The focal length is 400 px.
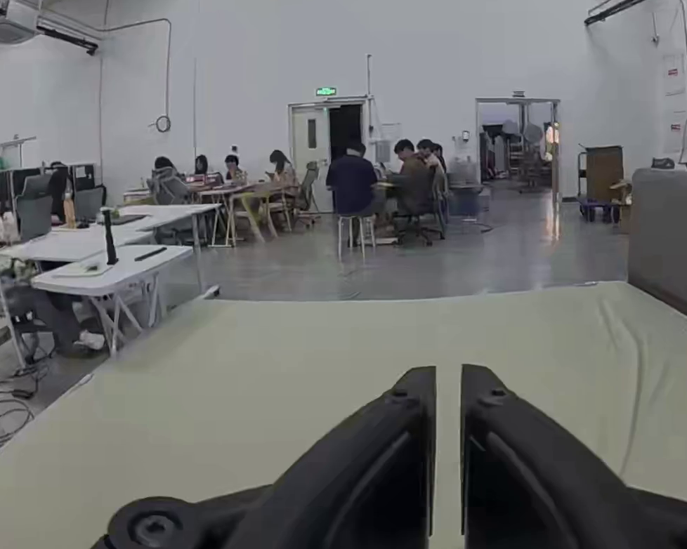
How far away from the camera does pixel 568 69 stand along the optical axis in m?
6.001

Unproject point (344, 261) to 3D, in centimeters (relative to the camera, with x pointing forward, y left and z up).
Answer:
(426.6, -1.0, 13.5)

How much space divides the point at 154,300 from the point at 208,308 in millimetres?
238

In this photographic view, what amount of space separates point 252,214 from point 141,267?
3.861 meters

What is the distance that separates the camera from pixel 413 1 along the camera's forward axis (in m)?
6.046

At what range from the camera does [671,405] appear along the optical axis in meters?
0.698

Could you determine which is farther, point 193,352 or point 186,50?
point 186,50

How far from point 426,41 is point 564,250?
4.739 meters

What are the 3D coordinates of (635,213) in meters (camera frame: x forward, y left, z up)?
(1.368, -1.227, 0.216)

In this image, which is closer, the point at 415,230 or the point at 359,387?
the point at 359,387

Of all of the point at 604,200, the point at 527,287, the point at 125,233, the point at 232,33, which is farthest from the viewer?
the point at 232,33

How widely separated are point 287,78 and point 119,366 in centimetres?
675.8

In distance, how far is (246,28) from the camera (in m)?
6.564

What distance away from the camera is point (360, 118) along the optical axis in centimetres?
685.1

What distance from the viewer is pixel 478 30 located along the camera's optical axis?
238.01 inches

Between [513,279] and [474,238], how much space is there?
171.5 cm

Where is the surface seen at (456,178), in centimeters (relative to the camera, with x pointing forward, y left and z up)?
(655.8, -193.1, 164.5)

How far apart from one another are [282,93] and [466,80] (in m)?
3.417

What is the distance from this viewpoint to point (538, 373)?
986 mm

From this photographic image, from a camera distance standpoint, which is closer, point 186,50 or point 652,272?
point 652,272

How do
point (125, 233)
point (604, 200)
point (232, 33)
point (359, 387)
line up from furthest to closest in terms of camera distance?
1. point (232, 33)
2. point (604, 200)
3. point (125, 233)
4. point (359, 387)

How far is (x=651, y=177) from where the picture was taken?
3.991 feet

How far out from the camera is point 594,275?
118.61 inches
